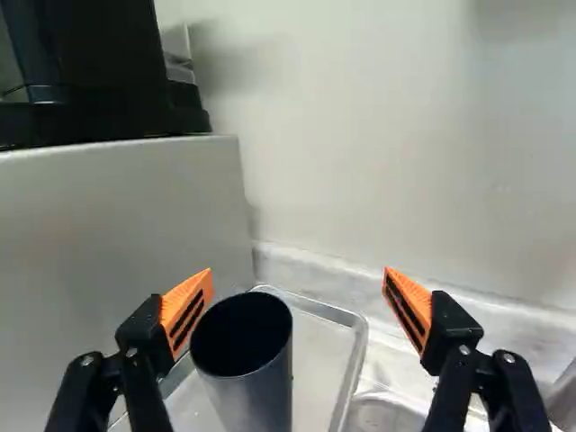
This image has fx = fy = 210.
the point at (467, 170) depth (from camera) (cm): 28.4
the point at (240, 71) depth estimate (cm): 37.1
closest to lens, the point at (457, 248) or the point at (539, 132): point at (539, 132)
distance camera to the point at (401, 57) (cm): 27.1
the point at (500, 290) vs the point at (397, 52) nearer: point at (397, 52)
